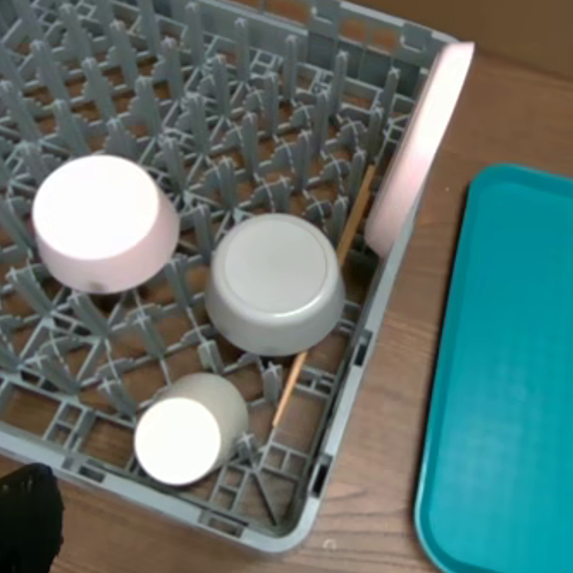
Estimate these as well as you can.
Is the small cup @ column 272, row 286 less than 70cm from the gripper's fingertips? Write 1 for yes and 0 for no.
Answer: 1
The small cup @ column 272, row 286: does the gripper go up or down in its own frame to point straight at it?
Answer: down
